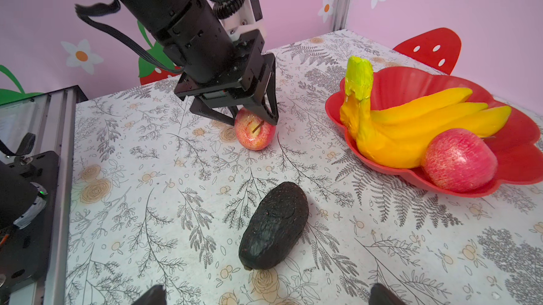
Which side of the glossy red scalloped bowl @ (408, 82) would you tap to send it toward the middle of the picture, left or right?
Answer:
right
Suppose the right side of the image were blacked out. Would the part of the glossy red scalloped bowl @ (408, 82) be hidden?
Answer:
yes
